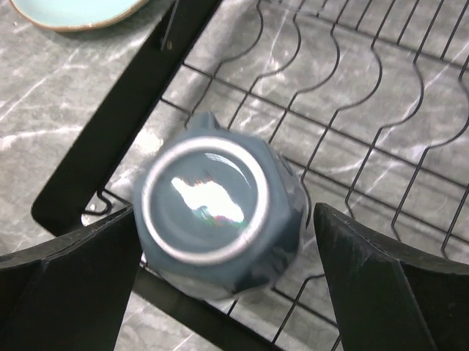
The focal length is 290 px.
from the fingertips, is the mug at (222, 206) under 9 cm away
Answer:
yes
